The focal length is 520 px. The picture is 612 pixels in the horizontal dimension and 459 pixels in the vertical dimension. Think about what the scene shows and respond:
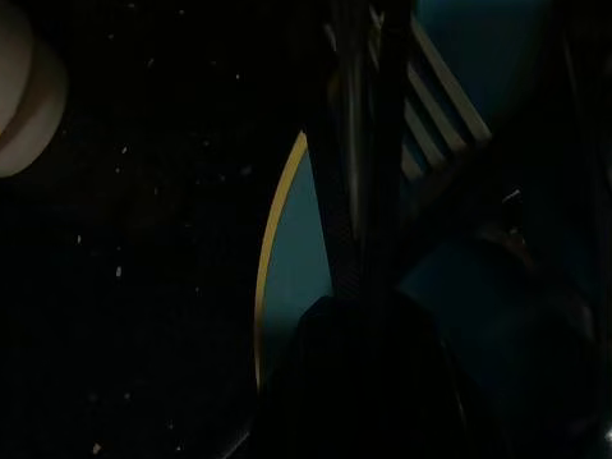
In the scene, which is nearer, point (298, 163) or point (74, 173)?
point (298, 163)

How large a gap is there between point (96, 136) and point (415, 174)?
155 mm

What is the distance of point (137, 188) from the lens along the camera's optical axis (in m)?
0.206

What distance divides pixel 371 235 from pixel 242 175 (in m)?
0.091

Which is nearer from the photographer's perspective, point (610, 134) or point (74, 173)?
point (610, 134)

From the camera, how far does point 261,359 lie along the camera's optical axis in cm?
12.4

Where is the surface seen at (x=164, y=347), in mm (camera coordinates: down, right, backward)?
(41, -49, -181)

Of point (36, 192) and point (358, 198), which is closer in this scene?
point (358, 198)

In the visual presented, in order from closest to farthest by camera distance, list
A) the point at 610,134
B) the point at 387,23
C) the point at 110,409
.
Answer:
the point at 610,134 < the point at 387,23 < the point at 110,409

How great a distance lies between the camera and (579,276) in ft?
0.323

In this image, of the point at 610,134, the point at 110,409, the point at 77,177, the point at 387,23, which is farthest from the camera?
the point at 77,177

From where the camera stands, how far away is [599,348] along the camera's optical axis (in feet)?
0.301

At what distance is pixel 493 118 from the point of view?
0.386ft

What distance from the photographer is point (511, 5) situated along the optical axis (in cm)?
11.5

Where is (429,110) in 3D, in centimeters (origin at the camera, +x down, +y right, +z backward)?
(-2.9, 3.0, -12.6)

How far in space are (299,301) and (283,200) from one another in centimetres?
2.8

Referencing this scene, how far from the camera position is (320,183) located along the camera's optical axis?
115 mm

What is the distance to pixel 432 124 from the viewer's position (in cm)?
12.5

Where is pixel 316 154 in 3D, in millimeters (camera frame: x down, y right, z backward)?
(-17, 2, -118)

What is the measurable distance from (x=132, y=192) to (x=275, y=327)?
0.371 ft

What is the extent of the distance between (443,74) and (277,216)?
5.3cm

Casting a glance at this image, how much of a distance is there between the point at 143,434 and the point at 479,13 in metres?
0.163

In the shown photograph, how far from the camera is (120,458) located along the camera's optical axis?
0.179 m
